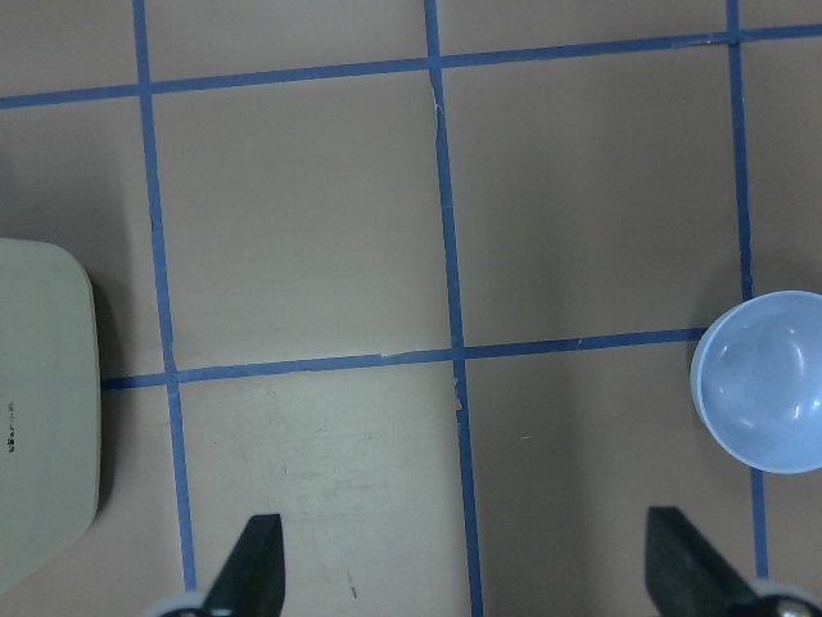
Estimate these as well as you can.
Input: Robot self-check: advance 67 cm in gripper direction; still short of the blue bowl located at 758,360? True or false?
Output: false
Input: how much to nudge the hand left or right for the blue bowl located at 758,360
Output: right: 26.4 cm
